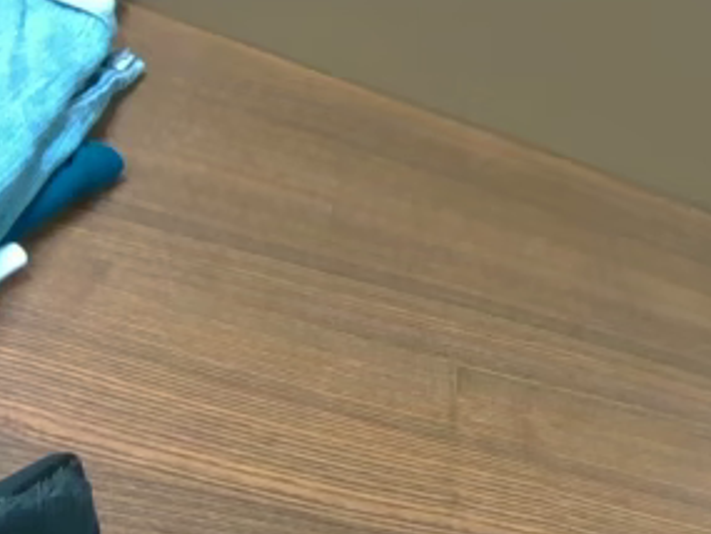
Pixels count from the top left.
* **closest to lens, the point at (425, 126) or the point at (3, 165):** The point at (3, 165).
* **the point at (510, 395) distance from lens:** 0.38 m.
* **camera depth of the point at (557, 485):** 0.35 m.
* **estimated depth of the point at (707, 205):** 0.64 m.
